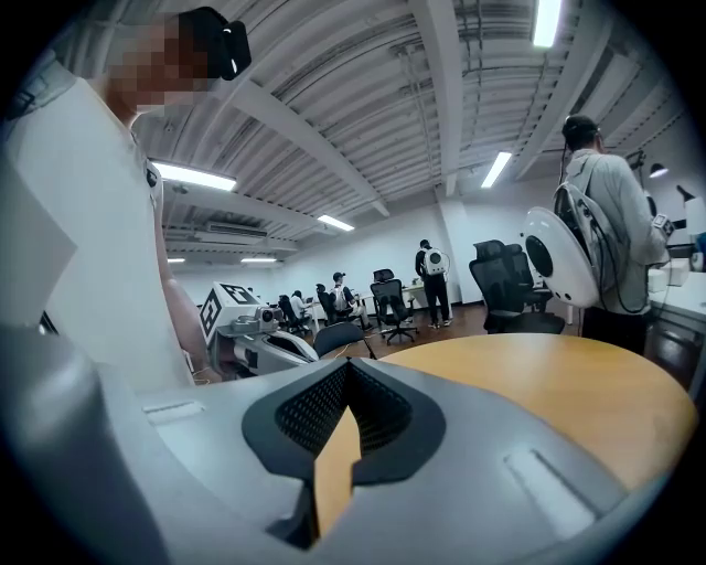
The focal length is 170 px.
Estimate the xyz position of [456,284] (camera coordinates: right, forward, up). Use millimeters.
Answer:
(2783, 4079, -153)

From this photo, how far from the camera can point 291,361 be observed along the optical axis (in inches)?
7.37

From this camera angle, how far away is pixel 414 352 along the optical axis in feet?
2.319

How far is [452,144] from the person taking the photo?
81.53 inches

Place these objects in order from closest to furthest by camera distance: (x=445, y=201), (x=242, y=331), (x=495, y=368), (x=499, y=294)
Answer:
(x=242, y=331), (x=495, y=368), (x=499, y=294), (x=445, y=201)

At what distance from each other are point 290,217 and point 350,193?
5.359 feet

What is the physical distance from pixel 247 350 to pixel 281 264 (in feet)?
21.778

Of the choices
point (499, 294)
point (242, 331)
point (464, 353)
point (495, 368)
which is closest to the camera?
point (242, 331)

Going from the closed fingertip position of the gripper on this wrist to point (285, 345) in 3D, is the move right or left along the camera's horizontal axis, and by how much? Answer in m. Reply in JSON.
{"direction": "left", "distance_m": 0.107}

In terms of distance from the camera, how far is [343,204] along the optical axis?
4.295m

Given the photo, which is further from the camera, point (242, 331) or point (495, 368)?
point (495, 368)

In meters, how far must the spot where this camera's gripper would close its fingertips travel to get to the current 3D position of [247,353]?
0.175

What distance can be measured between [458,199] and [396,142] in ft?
8.374

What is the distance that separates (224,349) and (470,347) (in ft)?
2.700

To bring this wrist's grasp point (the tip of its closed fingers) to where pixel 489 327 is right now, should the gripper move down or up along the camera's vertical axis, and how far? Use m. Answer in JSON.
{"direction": "down", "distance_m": 0.378}

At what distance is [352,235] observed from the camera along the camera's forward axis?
520.6cm

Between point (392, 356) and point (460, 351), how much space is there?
302mm

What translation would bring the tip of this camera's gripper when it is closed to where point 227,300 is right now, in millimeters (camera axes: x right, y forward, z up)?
(-206, 131, 16)

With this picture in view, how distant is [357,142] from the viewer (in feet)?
7.401

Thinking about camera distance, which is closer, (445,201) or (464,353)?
(464,353)

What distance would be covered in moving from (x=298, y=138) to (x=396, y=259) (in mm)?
3784

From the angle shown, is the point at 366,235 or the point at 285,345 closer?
the point at 285,345

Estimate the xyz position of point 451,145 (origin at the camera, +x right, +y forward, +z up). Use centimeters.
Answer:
(166.1, 210.3, 227.2)

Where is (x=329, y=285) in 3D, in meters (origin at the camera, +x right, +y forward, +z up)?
(-0.835, 5.506, -0.226)

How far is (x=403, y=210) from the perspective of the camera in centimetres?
458.6

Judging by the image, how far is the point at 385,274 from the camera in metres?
3.189

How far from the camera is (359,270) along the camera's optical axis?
5.128m
